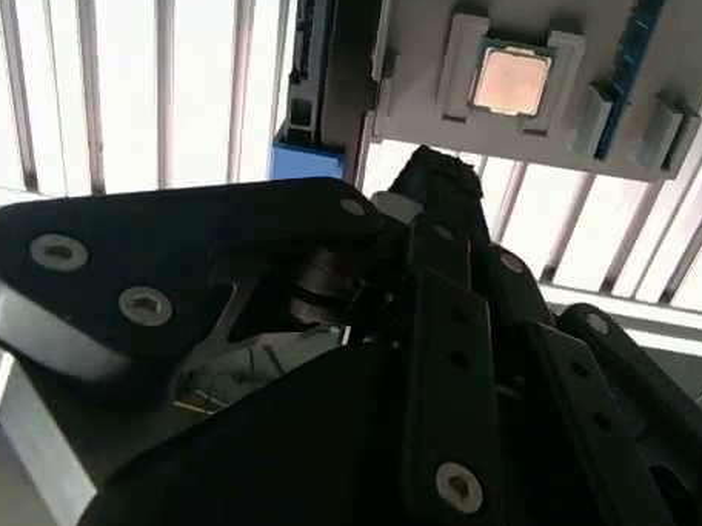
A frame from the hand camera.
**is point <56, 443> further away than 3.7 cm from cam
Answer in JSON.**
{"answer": true}

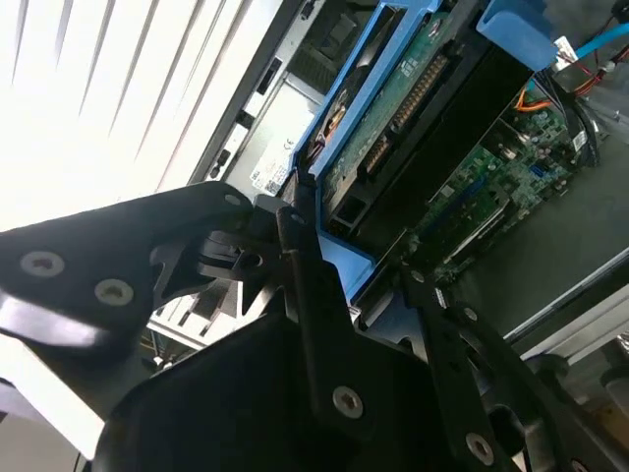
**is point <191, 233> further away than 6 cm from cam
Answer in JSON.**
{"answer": true}

